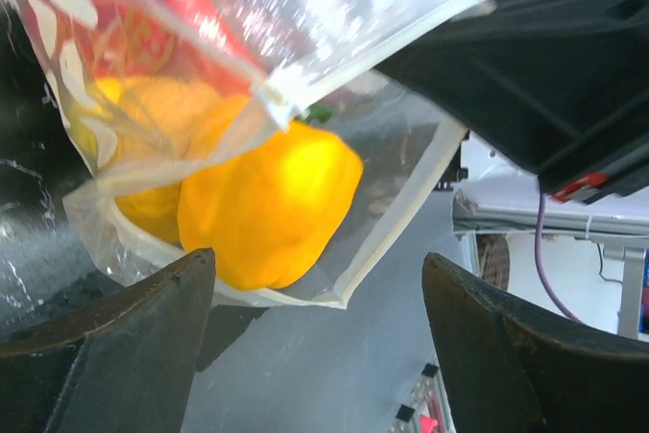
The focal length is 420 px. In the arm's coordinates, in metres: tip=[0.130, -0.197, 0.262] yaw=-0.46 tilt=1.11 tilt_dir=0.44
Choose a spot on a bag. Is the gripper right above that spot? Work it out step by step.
Bag: pixel (266, 155)
Spot straight below the gripper: (256, 245)
Error right in the image ~ -0.002 m
Error up in the image ~ 0.036 m
Image right, in the arm's axes = (cos(yaw), sin(yaw)) = (cos(-0.46), sin(-0.46)) = (0.896, -0.444)
Image up, in the arm's axes = (-sin(yaw), cos(yaw)) = (0.444, 0.896)
Move = error right * image right + error up * image up = -0.002 * (0.896, -0.444) + 0.036 * (0.444, 0.896) = (0.014, 0.033) m
Goal = tip + move = (0.130, -0.197) + (0.014, 0.033) = (0.144, -0.164) m
Length of the move = sqrt(0.014**2 + 0.033**2) = 0.036 m
Lined up (within 0.02 m)? 0.036 >= 0.02, so no
